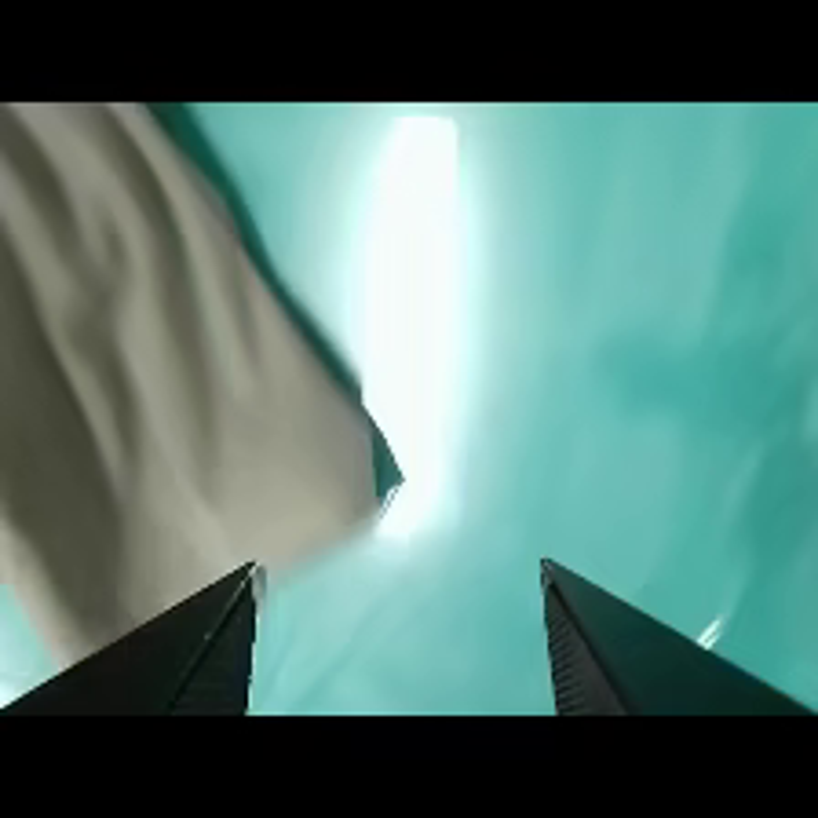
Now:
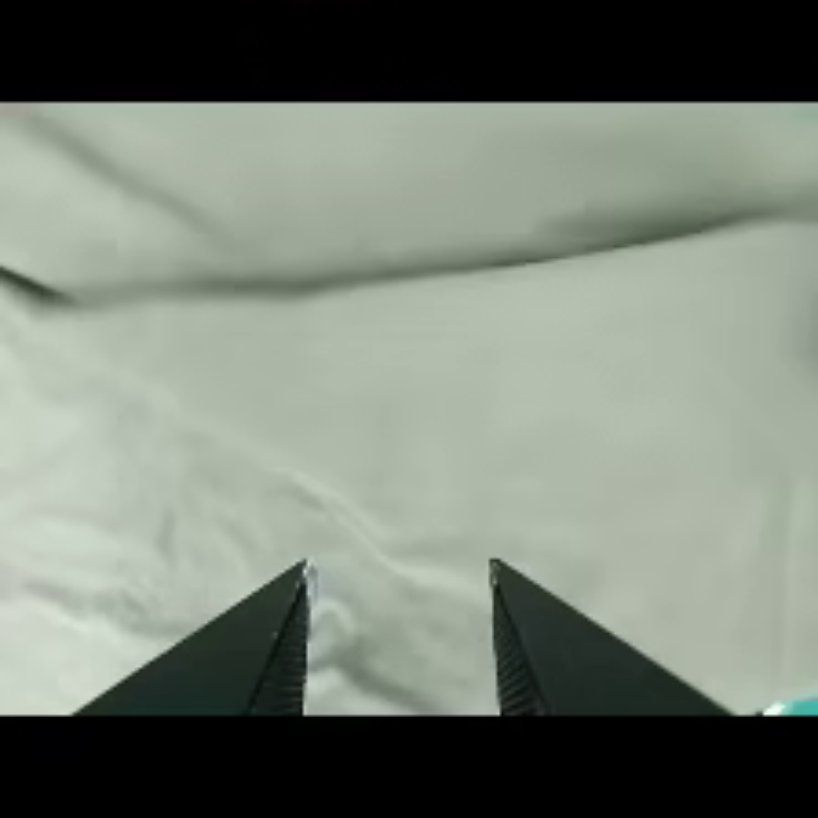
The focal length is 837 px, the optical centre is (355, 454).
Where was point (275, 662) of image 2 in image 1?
on the gripper
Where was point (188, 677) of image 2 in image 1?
on the gripper
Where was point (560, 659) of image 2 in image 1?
on the gripper
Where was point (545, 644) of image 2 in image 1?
on the gripper
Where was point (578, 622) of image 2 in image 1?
on the gripper
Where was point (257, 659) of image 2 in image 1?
on the gripper
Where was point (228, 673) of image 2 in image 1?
on the gripper
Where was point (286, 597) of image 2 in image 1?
on the gripper
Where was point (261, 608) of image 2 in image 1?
on the gripper
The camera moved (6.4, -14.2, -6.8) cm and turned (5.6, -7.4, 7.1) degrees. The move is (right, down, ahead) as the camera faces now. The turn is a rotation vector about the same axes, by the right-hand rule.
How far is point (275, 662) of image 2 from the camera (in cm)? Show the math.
Match in image 1: it moves with the camera, so can't triangulate
Estimated depth ≈ 13.6 cm
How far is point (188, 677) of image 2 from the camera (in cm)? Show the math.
Match in image 1: it moves with the camera, so can't triangulate
Estimated depth ≈ 11.5 cm
